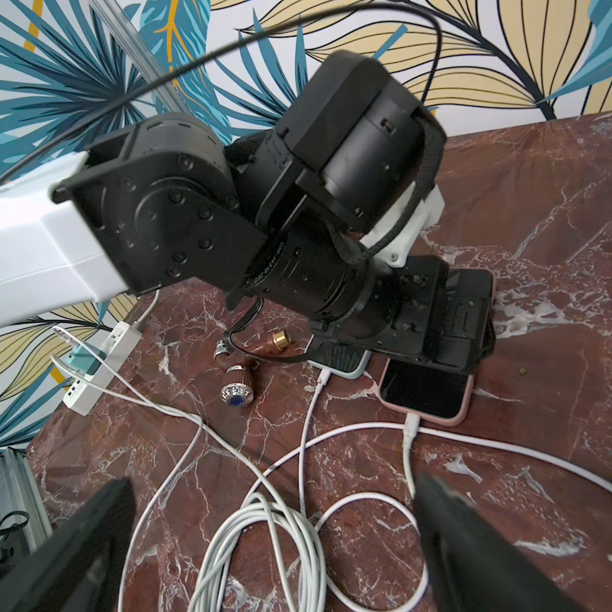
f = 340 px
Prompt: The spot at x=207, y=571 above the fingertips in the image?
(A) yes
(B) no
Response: B

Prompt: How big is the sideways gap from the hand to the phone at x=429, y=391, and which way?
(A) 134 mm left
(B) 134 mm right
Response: B

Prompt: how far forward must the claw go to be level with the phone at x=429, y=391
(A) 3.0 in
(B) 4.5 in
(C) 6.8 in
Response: C

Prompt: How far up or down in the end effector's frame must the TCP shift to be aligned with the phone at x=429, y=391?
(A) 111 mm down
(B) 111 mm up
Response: A

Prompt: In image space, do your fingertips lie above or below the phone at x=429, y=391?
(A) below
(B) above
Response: A

